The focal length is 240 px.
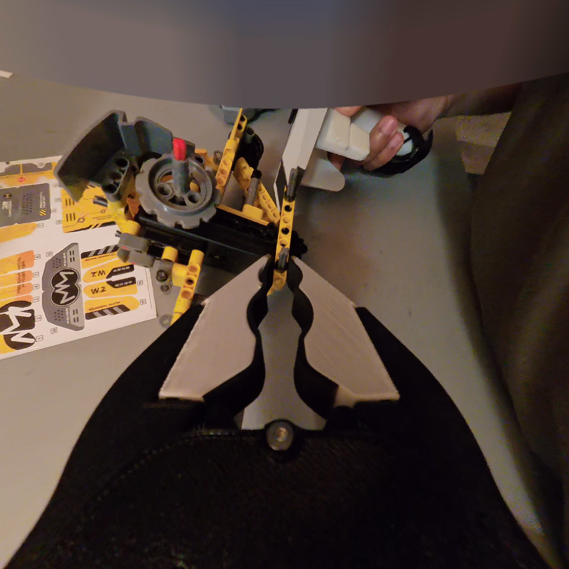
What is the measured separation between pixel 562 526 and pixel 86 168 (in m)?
0.396

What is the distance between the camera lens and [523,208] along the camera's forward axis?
0.572ft

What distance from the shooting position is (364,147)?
17.4cm

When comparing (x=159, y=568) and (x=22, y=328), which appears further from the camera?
(x=22, y=328)

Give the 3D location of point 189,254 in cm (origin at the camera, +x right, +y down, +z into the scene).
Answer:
(-5.9, -1.9, 14.9)

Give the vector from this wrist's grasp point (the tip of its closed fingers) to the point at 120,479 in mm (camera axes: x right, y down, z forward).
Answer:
(-31, 52, -107)

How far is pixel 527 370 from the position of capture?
0.164 m

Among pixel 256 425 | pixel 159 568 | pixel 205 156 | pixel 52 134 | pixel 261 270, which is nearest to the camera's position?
pixel 159 568

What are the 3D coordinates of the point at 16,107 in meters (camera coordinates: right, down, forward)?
(-0.284, -0.187, 0.253)

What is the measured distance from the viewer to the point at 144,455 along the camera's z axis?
0.049 meters

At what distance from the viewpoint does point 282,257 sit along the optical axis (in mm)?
142

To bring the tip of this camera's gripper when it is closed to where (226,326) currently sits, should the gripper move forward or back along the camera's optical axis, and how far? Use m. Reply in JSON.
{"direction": "back", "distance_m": 0.067}

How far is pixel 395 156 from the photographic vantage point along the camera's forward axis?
8.77 inches

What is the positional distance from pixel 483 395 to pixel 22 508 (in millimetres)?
345

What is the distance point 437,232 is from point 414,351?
0.140 metres

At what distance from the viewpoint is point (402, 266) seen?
247mm

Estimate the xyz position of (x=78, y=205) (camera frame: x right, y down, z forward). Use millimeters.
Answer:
(-192, -74, 223)

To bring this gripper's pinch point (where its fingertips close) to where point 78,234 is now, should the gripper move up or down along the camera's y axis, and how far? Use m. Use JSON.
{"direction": "up", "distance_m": 0.031}

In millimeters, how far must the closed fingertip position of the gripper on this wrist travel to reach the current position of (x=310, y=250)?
93

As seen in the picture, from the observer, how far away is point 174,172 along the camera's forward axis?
11.8 centimetres

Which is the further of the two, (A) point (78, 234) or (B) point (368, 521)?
(A) point (78, 234)

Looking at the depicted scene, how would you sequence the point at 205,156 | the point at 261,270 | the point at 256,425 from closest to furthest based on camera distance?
the point at 261,270 → the point at 205,156 → the point at 256,425

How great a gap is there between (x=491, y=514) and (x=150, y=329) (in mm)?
210

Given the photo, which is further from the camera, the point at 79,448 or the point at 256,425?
the point at 256,425

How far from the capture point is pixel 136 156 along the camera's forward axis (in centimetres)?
13.5

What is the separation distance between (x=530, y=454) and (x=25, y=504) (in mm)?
367

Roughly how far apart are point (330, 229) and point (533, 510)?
28.0 centimetres
